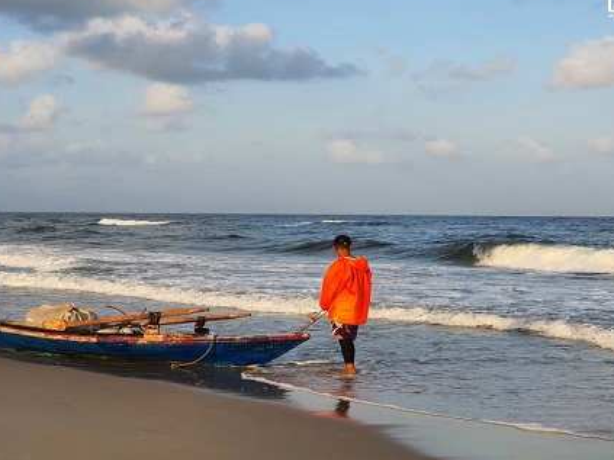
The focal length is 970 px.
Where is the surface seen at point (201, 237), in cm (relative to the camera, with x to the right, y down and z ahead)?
(-588, 41, 5334)

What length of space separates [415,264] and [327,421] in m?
25.2

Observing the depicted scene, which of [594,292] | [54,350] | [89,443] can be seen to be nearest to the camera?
[89,443]

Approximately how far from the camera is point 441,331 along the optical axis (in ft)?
48.8

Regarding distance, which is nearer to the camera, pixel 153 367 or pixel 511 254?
pixel 153 367

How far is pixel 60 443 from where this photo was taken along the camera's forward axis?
6665 millimetres

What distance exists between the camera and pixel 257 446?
7108 mm

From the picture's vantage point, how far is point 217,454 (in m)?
6.70

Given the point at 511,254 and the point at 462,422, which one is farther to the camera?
the point at 511,254

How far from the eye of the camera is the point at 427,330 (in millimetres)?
14992

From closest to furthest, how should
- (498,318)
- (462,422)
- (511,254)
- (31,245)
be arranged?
1. (462,422)
2. (498,318)
3. (511,254)
4. (31,245)

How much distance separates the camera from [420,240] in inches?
1928

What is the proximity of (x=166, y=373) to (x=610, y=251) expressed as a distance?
2620cm

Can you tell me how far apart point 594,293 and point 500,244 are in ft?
57.1

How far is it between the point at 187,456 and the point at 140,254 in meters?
30.0

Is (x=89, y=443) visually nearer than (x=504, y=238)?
Yes

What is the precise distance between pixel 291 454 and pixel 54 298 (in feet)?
45.5

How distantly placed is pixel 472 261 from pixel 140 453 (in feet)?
98.7

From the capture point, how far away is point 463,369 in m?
11.6

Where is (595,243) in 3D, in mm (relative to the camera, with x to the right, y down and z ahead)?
(13792, 622, 46896)

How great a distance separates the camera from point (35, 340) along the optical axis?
39.8ft

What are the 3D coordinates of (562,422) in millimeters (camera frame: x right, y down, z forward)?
(2215, 1676, 8518)

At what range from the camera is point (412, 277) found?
1020 inches
